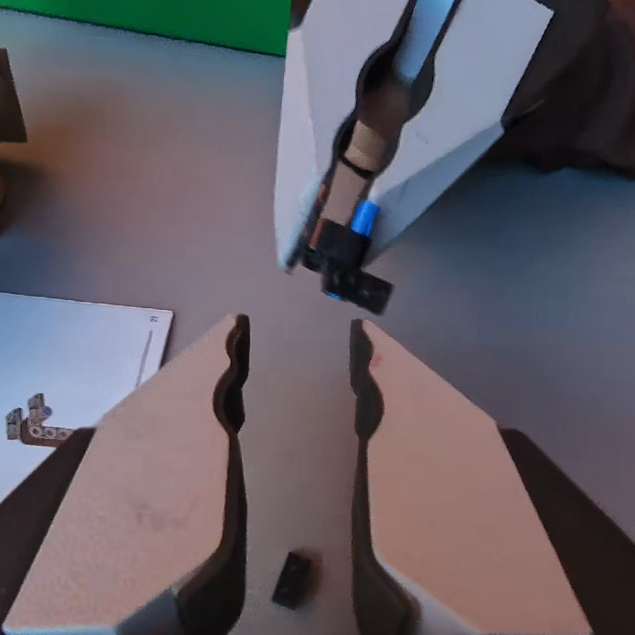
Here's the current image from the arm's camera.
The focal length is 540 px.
Operator: between the spot at (471, 516) and the spot at (541, 414) which is further from camera
Robot: The spot at (541, 414).
Operator: depth from camera for the worktop at pixel (566, 425)
Robot: 0.213 metres.
Operator: Need depth of the spot at (627, 437) from the camera.
Robot: 0.213 metres.
Operator: Distance between the spot at (486, 52) and the spot at (245, 227) please
Robot: 0.134 metres.
Operator: In this image, is the spot at (245, 227) over 0.43 metres away from the camera?
Robot: No.
